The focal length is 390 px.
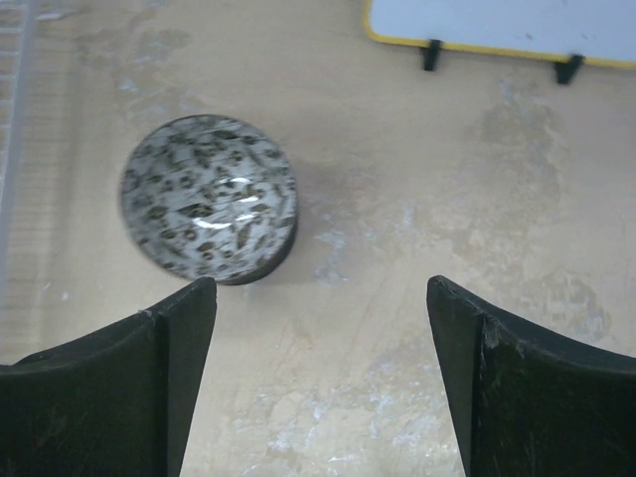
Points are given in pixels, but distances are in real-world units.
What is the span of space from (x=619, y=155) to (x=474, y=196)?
0.538ft

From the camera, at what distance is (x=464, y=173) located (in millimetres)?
409

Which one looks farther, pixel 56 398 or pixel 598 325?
pixel 598 325

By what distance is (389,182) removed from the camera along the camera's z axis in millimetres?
409

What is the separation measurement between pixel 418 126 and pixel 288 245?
200 millimetres

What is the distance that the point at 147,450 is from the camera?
0.091m

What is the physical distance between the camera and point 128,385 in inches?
3.26

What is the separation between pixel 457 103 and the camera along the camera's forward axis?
420mm

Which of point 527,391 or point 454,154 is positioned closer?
point 527,391

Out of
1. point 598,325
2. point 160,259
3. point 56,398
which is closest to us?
point 56,398

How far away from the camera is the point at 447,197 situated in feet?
1.332

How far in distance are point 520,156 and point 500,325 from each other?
0.374m

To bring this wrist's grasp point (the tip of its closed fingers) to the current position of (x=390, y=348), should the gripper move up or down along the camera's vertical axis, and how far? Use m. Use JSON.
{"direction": "down", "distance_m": 0.087}

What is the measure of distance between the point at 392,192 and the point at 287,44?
0.669 feet

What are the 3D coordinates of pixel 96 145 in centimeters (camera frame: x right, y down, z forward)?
(-24.7, -10.6, 41.8)

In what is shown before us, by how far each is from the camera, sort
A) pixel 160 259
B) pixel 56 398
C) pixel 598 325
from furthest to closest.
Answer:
pixel 598 325, pixel 160 259, pixel 56 398

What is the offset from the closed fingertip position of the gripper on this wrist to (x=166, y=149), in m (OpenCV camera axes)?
(-0.112, -0.083, 0.128)

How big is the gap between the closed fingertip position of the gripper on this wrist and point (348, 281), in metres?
0.248

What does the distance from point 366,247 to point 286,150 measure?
133 mm

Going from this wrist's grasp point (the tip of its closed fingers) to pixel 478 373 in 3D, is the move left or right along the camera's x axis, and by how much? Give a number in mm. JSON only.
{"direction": "right", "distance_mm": 41}

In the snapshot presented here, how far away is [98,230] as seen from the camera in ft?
1.329

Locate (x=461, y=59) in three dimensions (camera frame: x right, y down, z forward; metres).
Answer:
(0.151, -0.204, 0.427)

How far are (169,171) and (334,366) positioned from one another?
0.768ft

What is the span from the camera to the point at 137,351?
0.285ft

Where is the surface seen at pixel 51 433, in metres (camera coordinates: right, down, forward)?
(-0.043, 0.030, 0.061)

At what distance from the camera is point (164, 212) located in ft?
0.967

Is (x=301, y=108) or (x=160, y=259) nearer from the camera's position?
(x=160, y=259)
